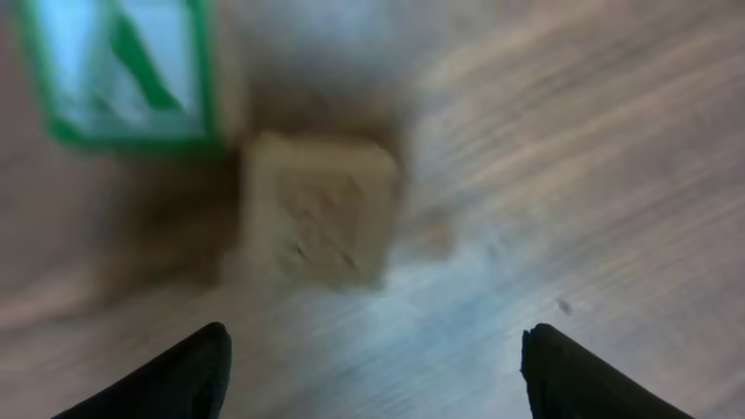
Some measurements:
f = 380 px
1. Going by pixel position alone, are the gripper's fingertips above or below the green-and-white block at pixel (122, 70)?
below
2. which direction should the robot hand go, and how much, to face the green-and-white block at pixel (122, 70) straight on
0.04m left, then 0.07m up
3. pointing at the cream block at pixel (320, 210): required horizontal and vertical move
0.01m left, then 0.04m up
